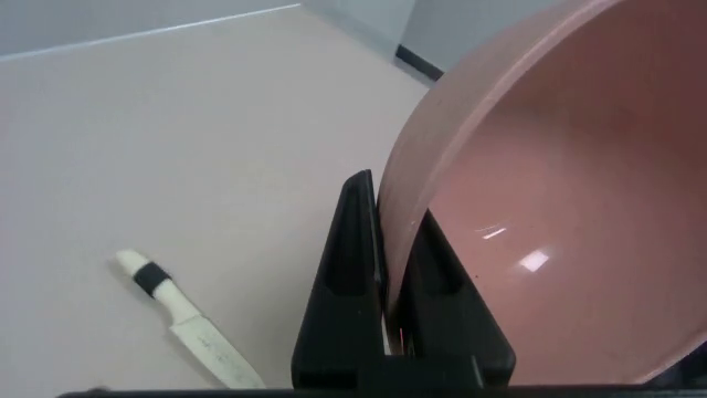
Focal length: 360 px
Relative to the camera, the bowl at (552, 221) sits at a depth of 0.15 metres.
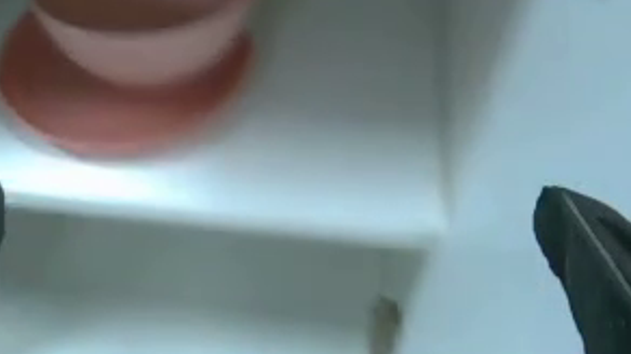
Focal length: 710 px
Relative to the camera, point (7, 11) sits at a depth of 0.54 metres.
